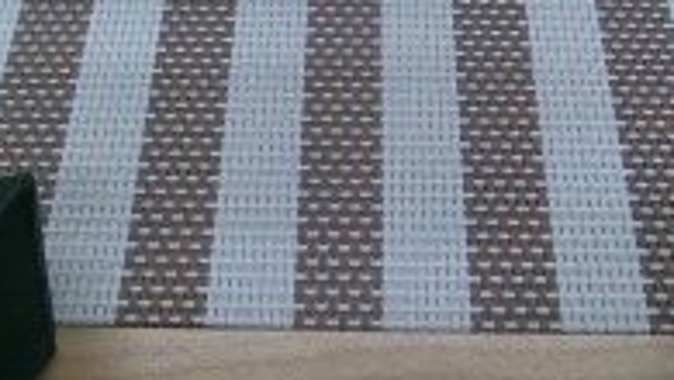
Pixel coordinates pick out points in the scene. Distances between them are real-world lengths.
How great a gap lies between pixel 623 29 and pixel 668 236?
0.112ft

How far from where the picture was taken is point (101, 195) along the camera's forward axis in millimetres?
104

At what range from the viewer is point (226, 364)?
0.309 ft

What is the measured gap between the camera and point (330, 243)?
101 mm

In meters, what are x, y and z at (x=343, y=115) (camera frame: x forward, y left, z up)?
(0.109, -0.001, 0.011)

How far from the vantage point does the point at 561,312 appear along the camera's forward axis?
3.78 inches

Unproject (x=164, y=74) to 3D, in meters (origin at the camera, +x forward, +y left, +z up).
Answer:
(0.112, 0.026, 0.017)

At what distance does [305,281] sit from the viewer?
98mm

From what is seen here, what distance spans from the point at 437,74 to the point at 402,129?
11 mm

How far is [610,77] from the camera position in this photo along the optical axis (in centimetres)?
11.1

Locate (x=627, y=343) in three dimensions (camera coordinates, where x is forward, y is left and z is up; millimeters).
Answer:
(95, -37, -19)

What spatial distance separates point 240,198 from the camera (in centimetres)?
10.3

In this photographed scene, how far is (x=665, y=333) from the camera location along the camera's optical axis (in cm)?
9.5

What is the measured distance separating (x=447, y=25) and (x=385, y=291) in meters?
0.044

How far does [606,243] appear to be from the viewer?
0.328 ft

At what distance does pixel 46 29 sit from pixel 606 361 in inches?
3.70

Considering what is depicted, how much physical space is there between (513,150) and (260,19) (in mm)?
44
